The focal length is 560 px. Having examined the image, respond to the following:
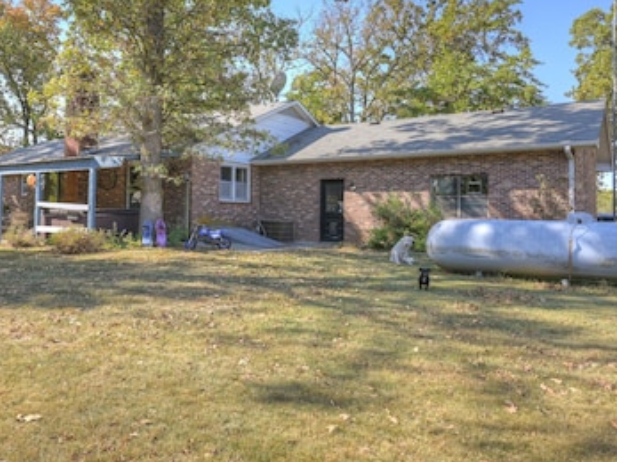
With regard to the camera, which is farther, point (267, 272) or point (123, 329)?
point (267, 272)

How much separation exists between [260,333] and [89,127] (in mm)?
11403

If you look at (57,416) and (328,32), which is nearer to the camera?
(57,416)

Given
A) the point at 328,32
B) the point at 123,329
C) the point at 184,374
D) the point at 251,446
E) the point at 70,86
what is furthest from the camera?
the point at 328,32

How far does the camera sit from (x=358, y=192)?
59.0ft

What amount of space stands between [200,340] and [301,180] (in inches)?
531

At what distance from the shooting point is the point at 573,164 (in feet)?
48.8

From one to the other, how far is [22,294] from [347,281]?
520 centimetres

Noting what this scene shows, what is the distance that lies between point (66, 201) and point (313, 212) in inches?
361

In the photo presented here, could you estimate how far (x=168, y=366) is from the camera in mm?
4925

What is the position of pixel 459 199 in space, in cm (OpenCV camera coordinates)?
(431, -95, 1665)

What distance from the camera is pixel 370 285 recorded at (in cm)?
951

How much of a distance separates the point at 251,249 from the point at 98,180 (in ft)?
23.3

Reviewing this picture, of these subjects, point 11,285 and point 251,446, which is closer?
point 251,446

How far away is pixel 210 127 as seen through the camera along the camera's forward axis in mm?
15233

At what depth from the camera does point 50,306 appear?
721 centimetres

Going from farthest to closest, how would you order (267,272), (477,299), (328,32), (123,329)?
(328,32), (267,272), (477,299), (123,329)

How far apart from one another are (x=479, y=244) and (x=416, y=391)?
6319 millimetres

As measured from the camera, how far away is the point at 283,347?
18.7 ft

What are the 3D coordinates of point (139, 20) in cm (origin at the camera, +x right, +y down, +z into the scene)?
(-435, -542, 1362)

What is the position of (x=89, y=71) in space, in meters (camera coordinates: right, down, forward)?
(-6.11, -4.44, 14.78)

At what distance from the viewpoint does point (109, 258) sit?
12.5 metres

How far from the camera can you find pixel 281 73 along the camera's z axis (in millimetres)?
22919
